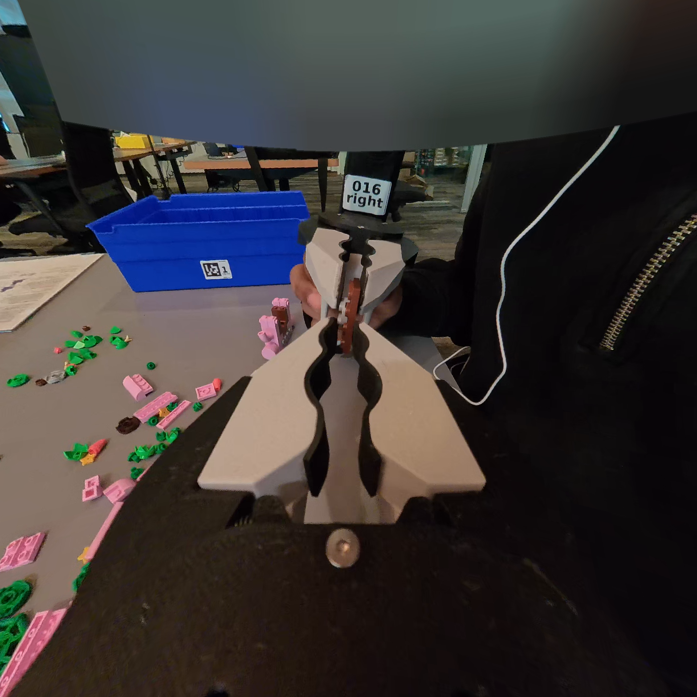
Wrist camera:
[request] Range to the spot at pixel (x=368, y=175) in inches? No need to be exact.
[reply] 10 in
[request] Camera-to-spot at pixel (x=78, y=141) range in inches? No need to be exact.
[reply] 62 in
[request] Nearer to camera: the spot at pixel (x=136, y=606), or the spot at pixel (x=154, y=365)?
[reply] The spot at pixel (x=136, y=606)
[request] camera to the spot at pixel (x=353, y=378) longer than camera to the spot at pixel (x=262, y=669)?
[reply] Yep
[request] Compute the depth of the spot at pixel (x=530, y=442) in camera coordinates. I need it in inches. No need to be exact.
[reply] 8 in
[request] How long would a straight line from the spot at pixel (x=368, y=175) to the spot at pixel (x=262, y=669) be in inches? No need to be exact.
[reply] 11 in
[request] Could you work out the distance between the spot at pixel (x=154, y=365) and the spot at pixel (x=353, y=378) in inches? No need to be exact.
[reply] 8 in
